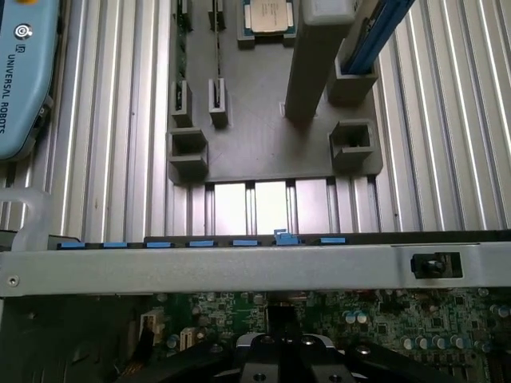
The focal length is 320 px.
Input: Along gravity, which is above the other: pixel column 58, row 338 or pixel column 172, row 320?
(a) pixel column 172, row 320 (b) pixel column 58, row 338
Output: (b) pixel column 58, row 338
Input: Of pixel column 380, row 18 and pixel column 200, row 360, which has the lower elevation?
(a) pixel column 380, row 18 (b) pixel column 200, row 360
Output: (a) pixel column 380, row 18
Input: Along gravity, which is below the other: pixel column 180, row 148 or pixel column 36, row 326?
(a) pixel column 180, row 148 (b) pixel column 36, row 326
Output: (a) pixel column 180, row 148
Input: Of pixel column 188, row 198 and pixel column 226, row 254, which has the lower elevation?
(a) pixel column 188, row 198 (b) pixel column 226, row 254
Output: (a) pixel column 188, row 198
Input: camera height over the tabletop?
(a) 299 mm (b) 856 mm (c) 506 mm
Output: (a) 299 mm
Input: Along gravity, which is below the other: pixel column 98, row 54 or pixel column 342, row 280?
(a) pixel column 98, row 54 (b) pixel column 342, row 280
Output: (a) pixel column 98, row 54
